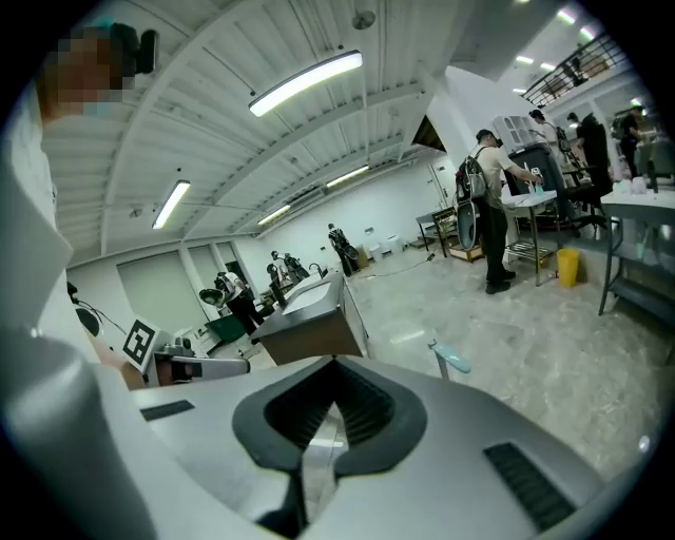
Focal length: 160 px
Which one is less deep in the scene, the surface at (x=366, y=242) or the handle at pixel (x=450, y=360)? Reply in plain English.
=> Of the two, the surface at (x=366, y=242) and the handle at pixel (x=450, y=360), the one nearest the camera is the handle at pixel (x=450, y=360).
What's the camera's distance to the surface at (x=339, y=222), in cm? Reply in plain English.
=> Relative to the camera, the surface at (x=339, y=222) sits at a depth of 461.3 cm.
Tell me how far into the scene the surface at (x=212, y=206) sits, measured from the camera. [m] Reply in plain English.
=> From the viewpoint of this photo, the surface at (x=212, y=206) is 2.424 m away.
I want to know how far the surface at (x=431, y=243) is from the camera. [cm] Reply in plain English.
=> The camera sees the surface at (x=431, y=243) at a depth of 381.0 cm.
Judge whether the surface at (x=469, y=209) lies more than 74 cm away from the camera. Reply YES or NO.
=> YES
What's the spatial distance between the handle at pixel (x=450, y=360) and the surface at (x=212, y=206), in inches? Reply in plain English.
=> The handle at pixel (x=450, y=360) and the surface at (x=212, y=206) sit about 145.2 in from each other.
